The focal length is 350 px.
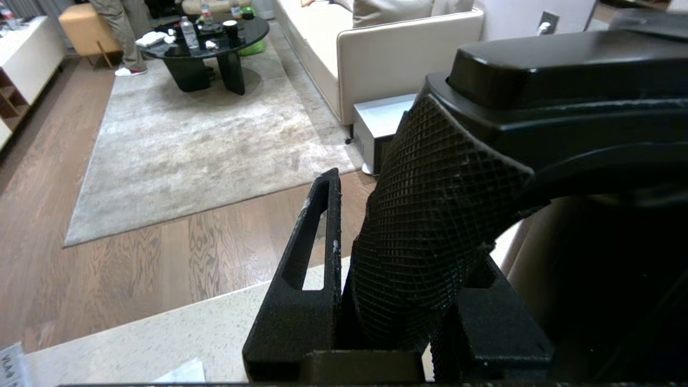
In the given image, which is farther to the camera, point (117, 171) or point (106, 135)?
point (106, 135)

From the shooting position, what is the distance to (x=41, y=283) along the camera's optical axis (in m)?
1.59

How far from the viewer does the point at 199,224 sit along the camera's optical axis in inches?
71.51

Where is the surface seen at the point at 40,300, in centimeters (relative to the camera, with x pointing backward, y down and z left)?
(-152.8, 45.5, 135.4)

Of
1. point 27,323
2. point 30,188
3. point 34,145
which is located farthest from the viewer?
point 34,145

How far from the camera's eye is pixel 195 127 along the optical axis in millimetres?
2503

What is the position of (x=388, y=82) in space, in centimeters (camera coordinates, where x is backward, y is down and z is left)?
(-202.3, -67.5, -25.4)

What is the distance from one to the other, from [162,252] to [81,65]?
2843mm

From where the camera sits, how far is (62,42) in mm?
3247

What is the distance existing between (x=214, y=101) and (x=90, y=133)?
2.947 ft

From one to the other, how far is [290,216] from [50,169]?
5.510 feet

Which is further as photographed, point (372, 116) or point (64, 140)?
point (64, 140)

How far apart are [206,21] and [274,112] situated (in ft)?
2.99

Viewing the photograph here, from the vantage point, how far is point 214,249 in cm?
169.6

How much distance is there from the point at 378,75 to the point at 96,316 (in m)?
1.80

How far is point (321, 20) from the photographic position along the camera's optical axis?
8.868 ft

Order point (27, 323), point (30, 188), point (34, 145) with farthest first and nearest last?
point (34, 145) → point (30, 188) → point (27, 323)

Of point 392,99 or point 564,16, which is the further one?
point 392,99

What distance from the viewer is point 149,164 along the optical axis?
220.6 centimetres

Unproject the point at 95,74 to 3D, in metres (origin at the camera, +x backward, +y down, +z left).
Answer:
(-3.197, -1.145, 2.315)

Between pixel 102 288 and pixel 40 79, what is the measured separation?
2.30m

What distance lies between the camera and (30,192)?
2055mm

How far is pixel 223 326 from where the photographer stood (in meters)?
0.48
